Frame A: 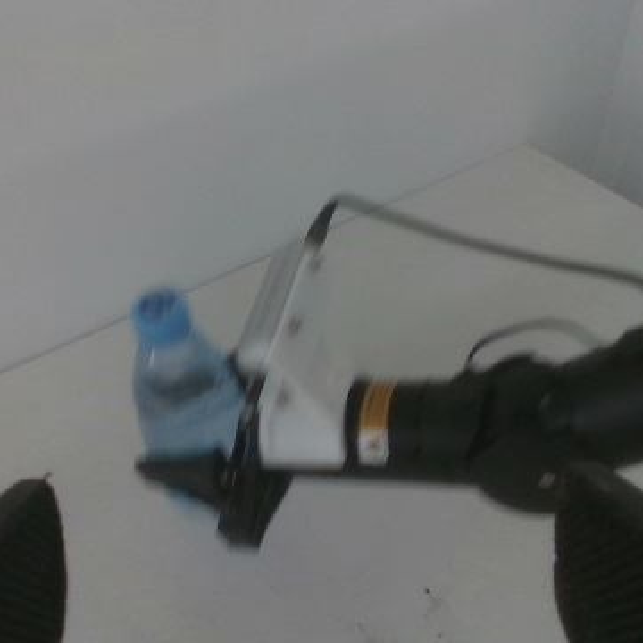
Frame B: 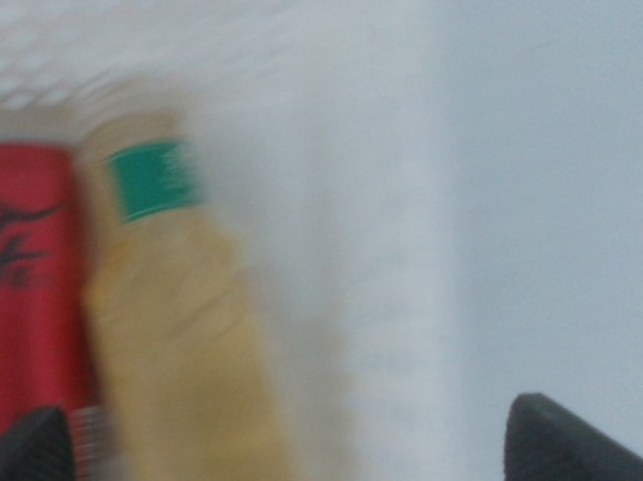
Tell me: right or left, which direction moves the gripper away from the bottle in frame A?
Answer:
Right
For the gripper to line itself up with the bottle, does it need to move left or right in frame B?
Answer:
Left
